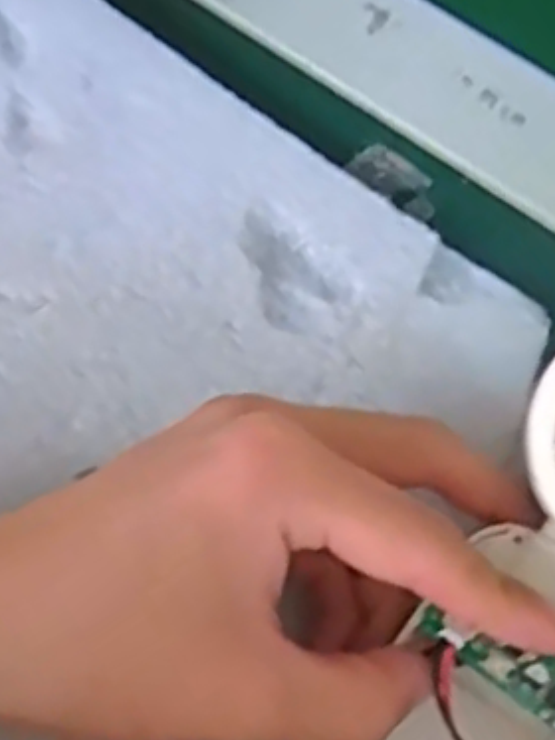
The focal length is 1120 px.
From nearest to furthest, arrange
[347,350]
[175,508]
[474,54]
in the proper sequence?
[175,508], [347,350], [474,54]

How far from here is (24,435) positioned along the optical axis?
0.306 metres

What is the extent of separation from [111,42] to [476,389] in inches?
5.98

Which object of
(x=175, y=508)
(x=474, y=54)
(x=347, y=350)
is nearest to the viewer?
(x=175, y=508)

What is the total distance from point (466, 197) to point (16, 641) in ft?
0.591

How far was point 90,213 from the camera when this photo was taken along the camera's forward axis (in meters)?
0.325

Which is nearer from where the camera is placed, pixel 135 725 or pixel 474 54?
pixel 135 725

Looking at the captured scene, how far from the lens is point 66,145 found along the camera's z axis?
1.084ft

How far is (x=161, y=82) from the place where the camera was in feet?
1.084

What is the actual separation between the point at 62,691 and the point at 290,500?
59mm

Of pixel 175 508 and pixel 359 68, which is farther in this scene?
pixel 359 68

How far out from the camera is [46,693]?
0.227 metres

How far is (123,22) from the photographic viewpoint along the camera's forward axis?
336mm

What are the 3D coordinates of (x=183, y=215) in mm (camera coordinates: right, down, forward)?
(-27, -44, 319)

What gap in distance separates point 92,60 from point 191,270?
75 mm

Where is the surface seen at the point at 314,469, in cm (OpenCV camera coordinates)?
(0.8, 2.0, 23.2)

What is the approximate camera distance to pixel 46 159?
0.329 meters

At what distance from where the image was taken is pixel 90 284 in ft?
1.038

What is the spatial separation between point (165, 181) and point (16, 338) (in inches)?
2.42

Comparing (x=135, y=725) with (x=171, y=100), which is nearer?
(x=135, y=725)

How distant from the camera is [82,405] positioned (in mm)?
307

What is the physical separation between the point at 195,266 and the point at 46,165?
56mm

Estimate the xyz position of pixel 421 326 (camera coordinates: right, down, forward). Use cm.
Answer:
(3.9, -1.2, 30.3)
